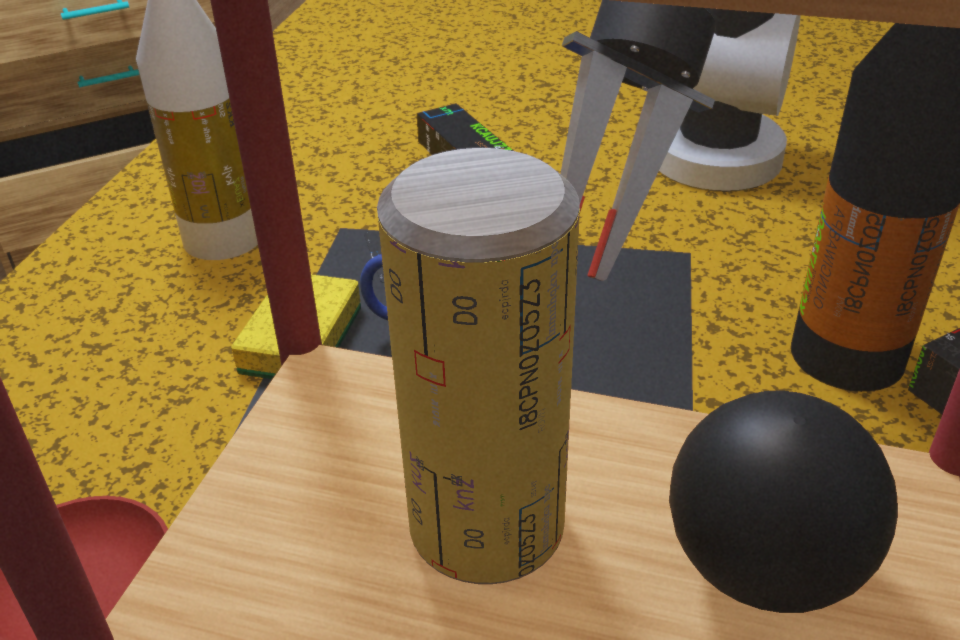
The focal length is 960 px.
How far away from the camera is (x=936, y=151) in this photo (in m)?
0.612

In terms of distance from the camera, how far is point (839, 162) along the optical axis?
0.661 metres

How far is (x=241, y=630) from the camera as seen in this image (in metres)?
0.302

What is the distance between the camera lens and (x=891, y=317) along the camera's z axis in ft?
2.275

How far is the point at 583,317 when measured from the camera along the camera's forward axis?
81.7cm

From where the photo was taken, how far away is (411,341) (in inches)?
10.12

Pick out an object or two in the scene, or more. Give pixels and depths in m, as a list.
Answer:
- can [482, 355]: 0.250 m

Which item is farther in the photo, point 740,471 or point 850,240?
point 850,240

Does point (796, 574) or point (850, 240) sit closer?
point (796, 574)

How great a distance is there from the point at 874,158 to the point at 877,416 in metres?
0.200

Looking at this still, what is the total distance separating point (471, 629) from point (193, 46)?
0.625m

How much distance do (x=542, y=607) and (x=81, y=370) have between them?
1.916ft

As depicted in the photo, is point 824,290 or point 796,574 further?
point 824,290

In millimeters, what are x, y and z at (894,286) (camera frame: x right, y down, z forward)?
(291, -24, 676)

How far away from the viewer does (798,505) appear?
263 millimetres

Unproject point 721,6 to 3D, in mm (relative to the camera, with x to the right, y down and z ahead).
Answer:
(32, -41, 126)

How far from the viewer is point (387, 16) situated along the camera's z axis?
1.385 metres

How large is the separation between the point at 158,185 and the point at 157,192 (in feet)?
0.049
